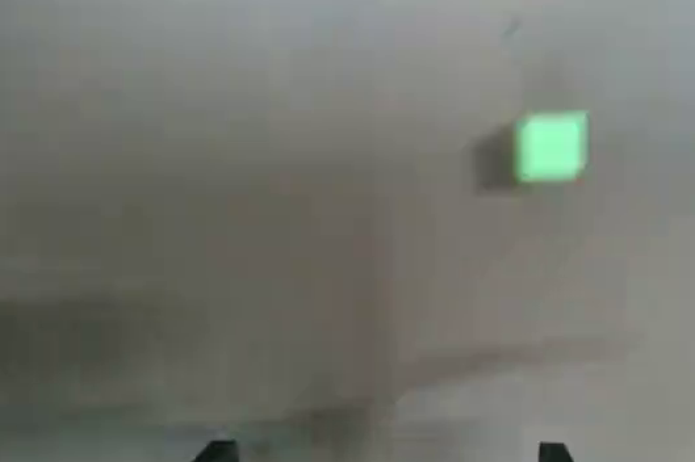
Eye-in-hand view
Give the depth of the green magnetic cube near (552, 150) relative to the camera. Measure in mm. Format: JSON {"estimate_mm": 191}
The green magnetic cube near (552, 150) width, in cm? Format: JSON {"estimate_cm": 2.6}
